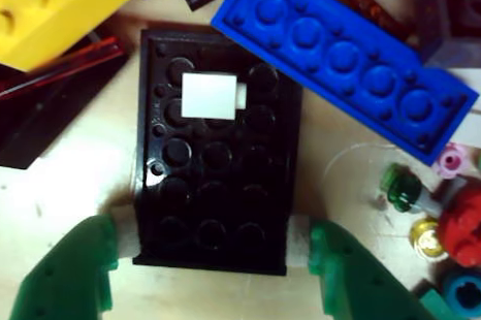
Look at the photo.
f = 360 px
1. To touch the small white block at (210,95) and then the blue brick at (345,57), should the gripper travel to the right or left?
Right
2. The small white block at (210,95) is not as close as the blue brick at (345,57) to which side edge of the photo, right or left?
Right
